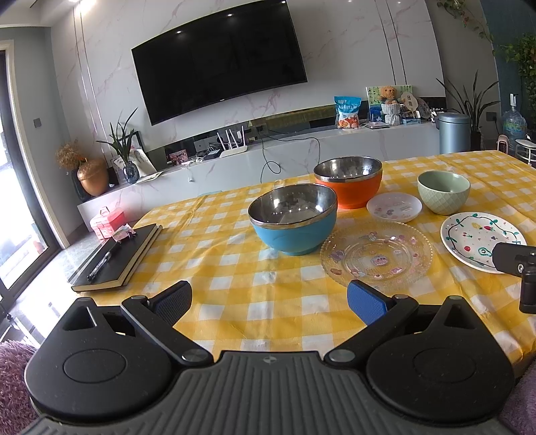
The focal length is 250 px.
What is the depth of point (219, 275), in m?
0.363
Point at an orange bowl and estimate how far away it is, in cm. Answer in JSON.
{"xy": [354, 184], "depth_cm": 39.7}
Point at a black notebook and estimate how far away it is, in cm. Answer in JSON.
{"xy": [114, 274], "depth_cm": 38.6}
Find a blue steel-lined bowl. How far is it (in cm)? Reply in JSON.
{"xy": [293, 227], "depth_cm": 30.9}
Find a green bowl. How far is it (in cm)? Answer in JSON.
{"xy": [444, 184], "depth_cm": 37.8}
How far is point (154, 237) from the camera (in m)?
0.527
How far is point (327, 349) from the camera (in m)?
0.217
